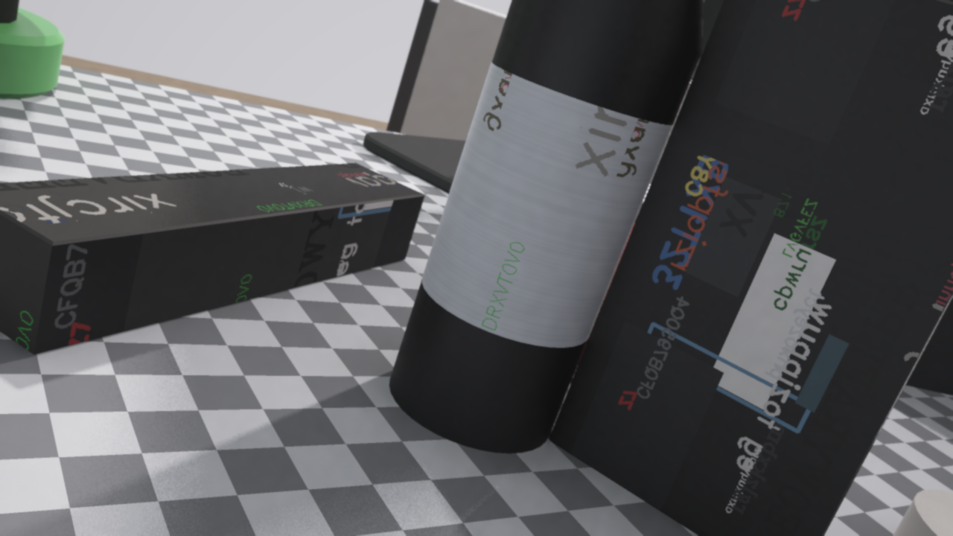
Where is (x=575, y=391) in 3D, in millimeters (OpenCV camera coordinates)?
(33, 42, 285)

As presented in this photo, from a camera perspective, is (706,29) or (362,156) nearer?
(362,156)

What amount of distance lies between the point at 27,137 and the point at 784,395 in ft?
1.202

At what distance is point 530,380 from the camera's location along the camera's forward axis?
266 millimetres

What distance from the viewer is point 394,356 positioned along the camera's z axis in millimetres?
316

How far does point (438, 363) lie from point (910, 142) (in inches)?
5.87

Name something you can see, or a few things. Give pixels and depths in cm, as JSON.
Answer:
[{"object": "box", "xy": [185, 243], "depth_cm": 27.6}]

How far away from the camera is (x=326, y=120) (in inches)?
26.69

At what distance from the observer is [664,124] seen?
0.821 ft

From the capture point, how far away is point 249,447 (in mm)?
234

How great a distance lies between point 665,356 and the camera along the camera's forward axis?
0.266 meters

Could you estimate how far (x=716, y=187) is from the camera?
0.252m

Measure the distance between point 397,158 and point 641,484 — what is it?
37.7cm

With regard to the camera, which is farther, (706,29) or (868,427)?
(706,29)

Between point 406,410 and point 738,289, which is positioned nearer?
point 738,289

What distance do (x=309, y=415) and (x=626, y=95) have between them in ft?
0.441

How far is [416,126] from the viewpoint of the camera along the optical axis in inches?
64.74

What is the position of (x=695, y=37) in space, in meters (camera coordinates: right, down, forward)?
(0.063, -0.066, 0.243)
